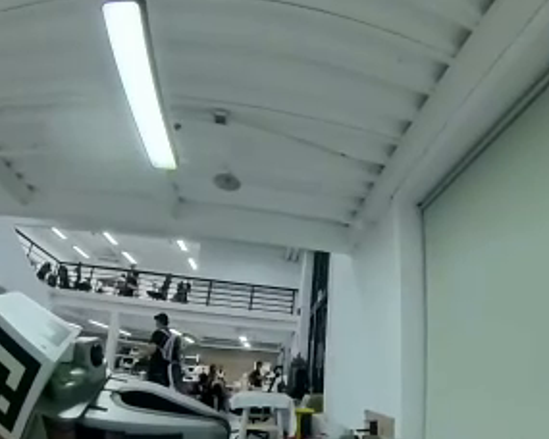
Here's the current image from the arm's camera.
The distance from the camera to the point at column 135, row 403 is 0.20 metres.
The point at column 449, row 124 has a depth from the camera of 1.56 metres.
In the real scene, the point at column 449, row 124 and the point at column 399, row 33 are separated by 0.60 metres, point to point.
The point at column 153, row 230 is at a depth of 3.47 metres.
